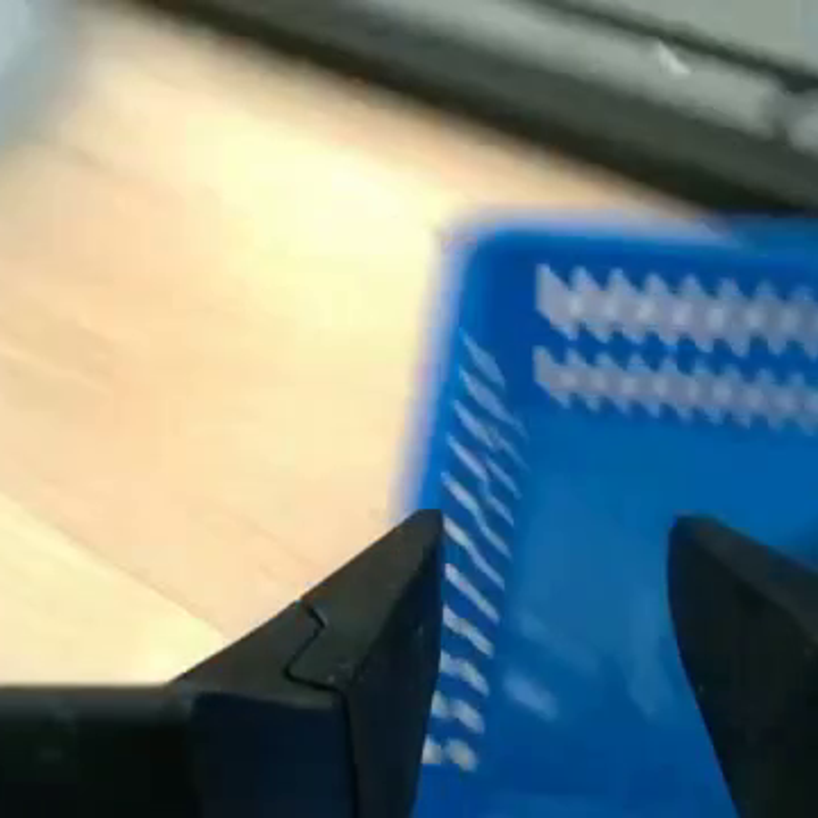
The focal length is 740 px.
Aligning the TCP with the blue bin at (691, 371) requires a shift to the right.
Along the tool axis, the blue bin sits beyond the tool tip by 6cm.
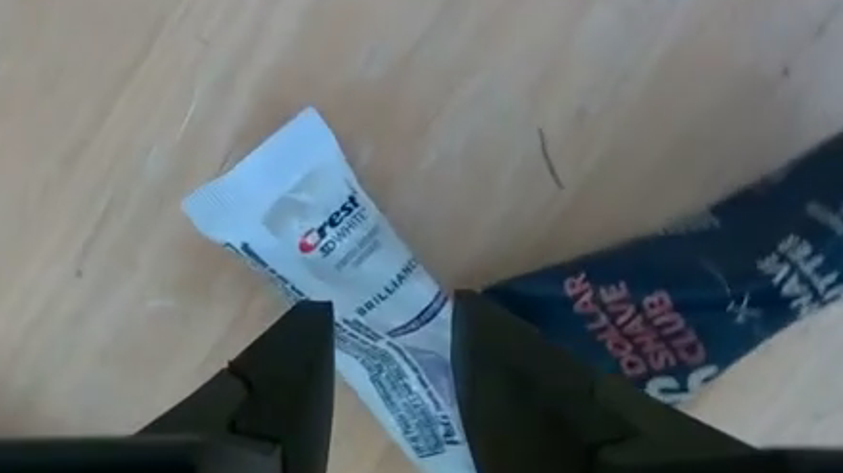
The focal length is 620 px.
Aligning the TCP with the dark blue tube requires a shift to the right.
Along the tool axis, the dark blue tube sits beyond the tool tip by 1cm.
